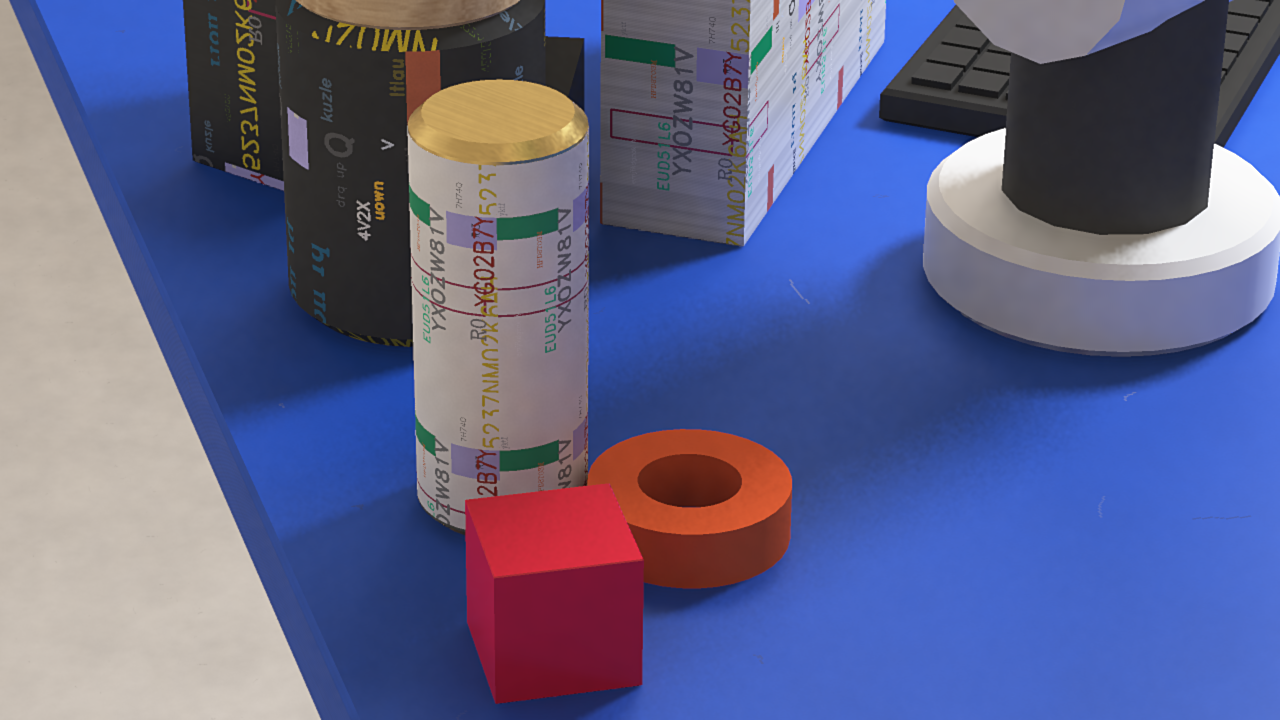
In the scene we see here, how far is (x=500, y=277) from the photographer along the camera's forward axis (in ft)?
3.15

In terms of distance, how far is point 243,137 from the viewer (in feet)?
4.00

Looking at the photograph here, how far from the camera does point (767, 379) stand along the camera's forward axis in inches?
43.21

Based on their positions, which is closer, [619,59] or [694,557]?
[694,557]

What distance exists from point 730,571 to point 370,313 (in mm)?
186

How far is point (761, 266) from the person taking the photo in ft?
3.84

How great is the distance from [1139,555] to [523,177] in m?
0.23

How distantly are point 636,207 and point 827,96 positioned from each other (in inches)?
4.59

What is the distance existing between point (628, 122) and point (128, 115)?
221mm

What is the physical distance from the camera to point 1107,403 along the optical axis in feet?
3.56

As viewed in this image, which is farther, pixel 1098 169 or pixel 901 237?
pixel 901 237

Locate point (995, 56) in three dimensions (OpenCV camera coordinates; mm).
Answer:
(140, -119, 1293)

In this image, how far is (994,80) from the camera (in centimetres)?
127.3

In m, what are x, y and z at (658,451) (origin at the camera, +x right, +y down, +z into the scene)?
(0.006, 0.028, 1.018)

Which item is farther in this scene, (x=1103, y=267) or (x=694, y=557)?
(x=1103, y=267)

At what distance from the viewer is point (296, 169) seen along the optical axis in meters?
1.10

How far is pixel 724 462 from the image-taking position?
39.88 inches
